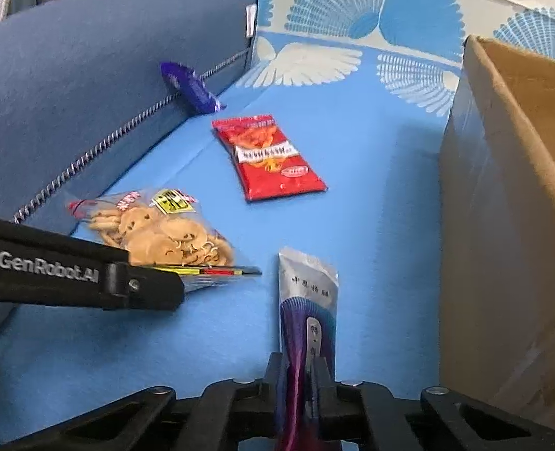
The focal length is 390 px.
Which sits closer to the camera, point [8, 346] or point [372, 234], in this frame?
Point [8, 346] is nearer.
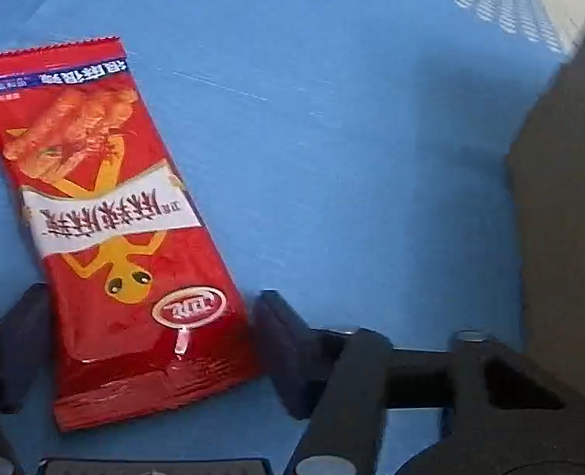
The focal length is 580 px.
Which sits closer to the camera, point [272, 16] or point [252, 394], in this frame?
Point [252, 394] is nearer.
